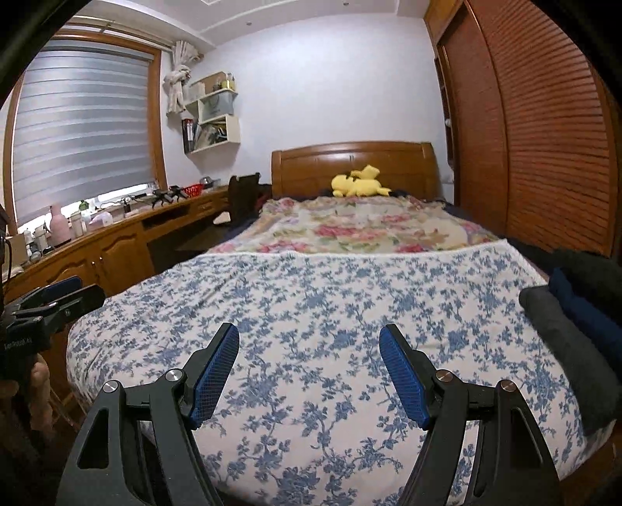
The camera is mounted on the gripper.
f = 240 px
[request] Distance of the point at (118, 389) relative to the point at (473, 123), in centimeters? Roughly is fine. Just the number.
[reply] 113
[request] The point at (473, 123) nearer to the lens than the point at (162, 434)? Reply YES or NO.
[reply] NO
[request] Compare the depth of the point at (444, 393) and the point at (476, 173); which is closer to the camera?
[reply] point at (444, 393)
